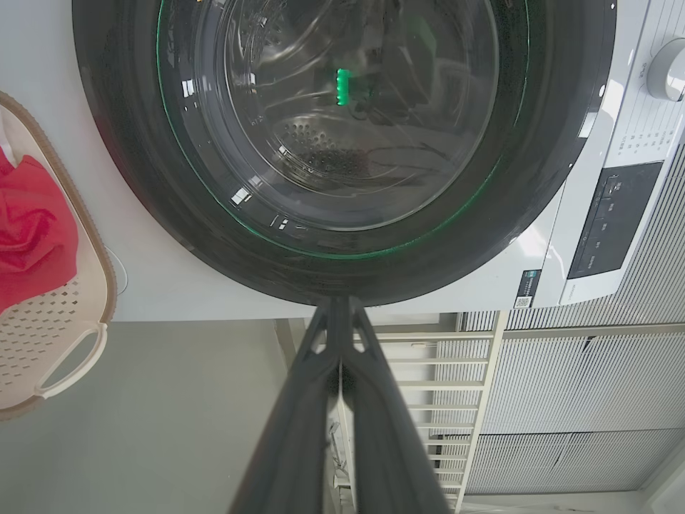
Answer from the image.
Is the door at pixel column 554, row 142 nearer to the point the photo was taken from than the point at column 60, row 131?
Yes.
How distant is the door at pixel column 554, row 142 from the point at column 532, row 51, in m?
distance from the point at column 532, row 51 to the door at pixel column 554, row 142 is roughly 0.086 m
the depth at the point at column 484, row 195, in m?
The point at column 484, row 195 has a depth from the camera of 0.381 m.
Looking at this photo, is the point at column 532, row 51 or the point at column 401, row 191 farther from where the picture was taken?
Of the pair the point at column 532, row 51 and the point at column 401, row 191, the one farther out is the point at column 401, row 191.
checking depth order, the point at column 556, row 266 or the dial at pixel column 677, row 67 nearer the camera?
In the depth comparison of the point at column 556, row 266 and the dial at pixel column 677, row 67, the closer one is the dial at pixel column 677, row 67.
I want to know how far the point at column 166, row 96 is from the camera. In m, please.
From where the picture was taken, the point at column 166, row 96 is about 0.346 m away.
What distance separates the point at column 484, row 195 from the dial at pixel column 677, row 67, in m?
As the crow flies, the point at column 484, row 195 to the dial at pixel column 677, row 67 is 0.221 m.
